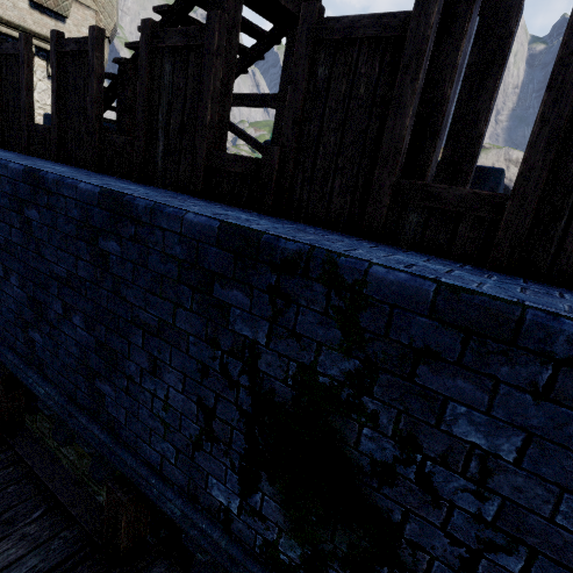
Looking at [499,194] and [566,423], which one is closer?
[566,423]

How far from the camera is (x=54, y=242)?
397 cm

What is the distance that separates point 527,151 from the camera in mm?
2329

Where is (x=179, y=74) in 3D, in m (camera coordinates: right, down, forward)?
(-1.12, -2.21, 3.94)

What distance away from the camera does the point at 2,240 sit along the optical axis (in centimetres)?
470

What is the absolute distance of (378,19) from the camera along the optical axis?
2.74 meters

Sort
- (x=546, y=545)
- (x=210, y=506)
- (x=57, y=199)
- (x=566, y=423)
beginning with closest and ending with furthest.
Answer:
1. (x=566, y=423)
2. (x=546, y=545)
3. (x=210, y=506)
4. (x=57, y=199)

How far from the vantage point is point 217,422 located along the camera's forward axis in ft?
9.53

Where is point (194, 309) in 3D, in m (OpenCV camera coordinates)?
(-0.71, 0.18, 2.88)

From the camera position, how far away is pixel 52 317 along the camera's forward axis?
4233 mm

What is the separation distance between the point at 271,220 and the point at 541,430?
7.58 feet

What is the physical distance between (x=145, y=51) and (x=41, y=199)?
1.95 metres

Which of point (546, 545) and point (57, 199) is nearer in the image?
point (546, 545)

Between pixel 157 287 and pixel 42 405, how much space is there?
3.43m

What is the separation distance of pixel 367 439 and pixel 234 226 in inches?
63.8

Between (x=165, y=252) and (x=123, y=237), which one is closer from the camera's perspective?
(x=165, y=252)

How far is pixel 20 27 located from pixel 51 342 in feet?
48.9

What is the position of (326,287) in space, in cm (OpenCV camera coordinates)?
(23, 1, 220)

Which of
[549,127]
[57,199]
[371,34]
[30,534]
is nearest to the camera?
[549,127]

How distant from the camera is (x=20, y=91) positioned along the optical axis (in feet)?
19.4

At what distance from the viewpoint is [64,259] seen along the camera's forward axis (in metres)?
3.90

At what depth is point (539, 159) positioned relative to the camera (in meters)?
2.30

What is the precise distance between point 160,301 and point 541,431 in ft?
8.77
